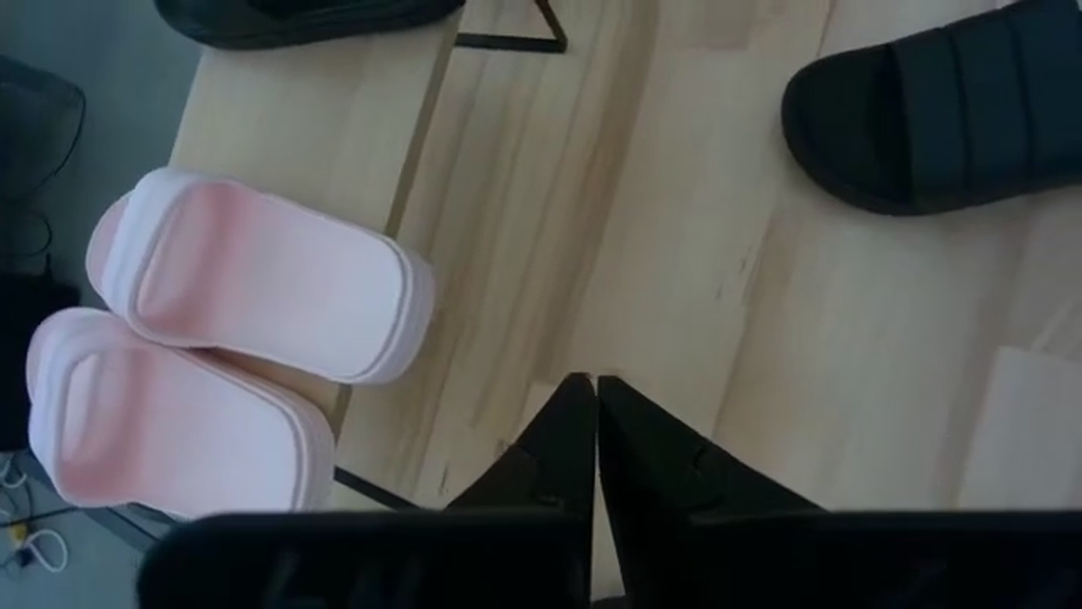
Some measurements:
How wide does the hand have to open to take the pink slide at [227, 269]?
85mm
